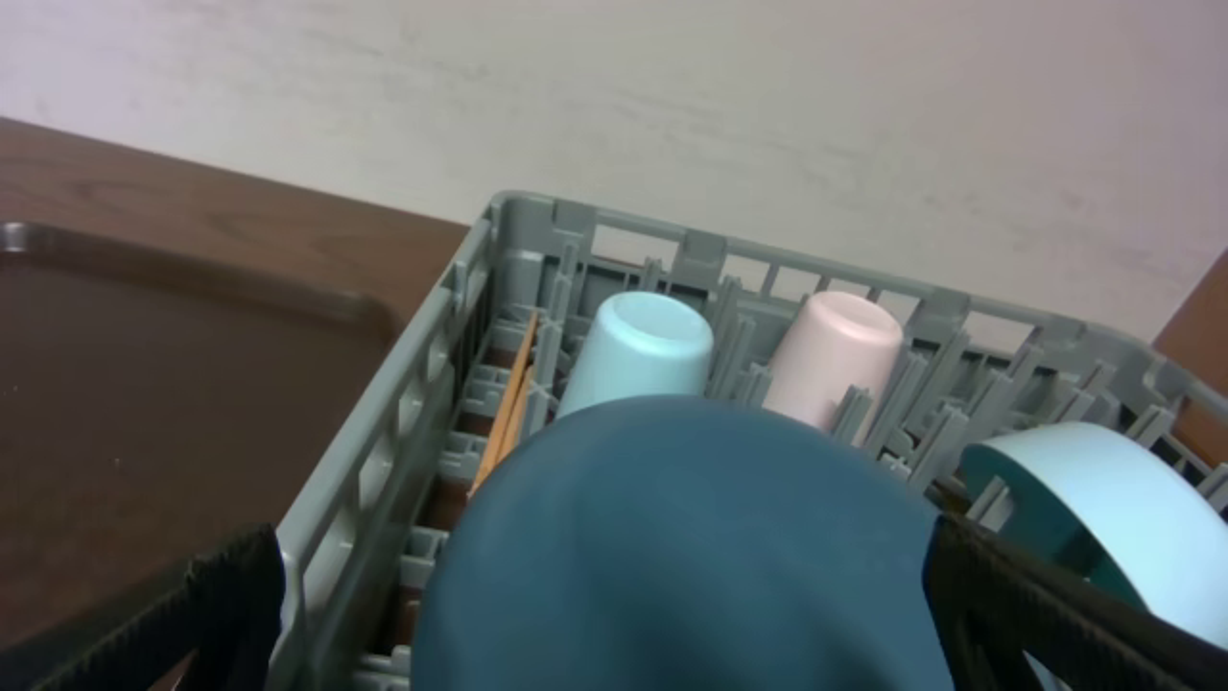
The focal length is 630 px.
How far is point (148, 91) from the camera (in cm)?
57.6
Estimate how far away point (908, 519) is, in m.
0.20
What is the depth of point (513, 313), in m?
0.45
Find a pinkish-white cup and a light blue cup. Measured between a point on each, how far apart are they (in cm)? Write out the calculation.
Pinkish-white cup: pixel (837, 352), depth ≈ 33.9 cm
Light blue cup: pixel (645, 354), depth ≈ 27.3 cm
Offset in the image plane ≈ 10.8 cm
Depth offset = 33.9 - 27.3 = 6.6 cm
Distance = √(offset in the image plane² + depth offset²) = √(10.8² + 6.6²) = 12.7 cm
